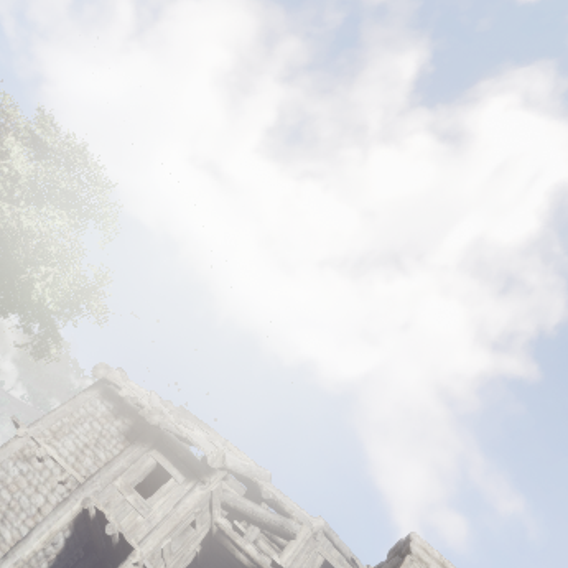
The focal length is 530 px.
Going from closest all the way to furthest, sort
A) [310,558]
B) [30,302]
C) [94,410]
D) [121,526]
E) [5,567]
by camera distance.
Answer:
[5,567] < [121,526] < [94,410] < [30,302] < [310,558]

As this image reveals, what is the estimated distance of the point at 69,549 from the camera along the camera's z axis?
15.0 metres

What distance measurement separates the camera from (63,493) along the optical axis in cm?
1444

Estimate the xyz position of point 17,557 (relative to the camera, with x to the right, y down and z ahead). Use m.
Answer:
(-6.65, 6.66, 13.01)

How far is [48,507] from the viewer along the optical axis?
14.1 meters

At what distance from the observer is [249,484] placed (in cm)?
2042

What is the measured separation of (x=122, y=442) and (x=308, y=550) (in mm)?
7731

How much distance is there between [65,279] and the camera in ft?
52.8

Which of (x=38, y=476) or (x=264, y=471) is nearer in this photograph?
(x=38, y=476)

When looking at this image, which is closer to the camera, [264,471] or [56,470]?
[56,470]

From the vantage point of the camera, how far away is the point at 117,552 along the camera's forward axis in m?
14.7

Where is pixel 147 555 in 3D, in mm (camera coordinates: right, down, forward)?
(-3623, 6895, 13907)

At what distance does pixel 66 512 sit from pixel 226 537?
5757 millimetres

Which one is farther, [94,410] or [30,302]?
[30,302]

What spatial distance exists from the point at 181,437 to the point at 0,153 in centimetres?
1125

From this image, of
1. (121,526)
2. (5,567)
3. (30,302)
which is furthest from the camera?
(30,302)

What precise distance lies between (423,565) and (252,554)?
9874 millimetres

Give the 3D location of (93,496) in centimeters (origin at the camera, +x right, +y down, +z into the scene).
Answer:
(-534, 575, 1454)

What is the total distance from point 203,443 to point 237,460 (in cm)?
143

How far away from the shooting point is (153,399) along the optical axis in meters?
17.7

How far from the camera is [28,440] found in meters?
15.3

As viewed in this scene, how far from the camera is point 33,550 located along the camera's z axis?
13.3m

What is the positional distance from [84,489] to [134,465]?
1.54 meters
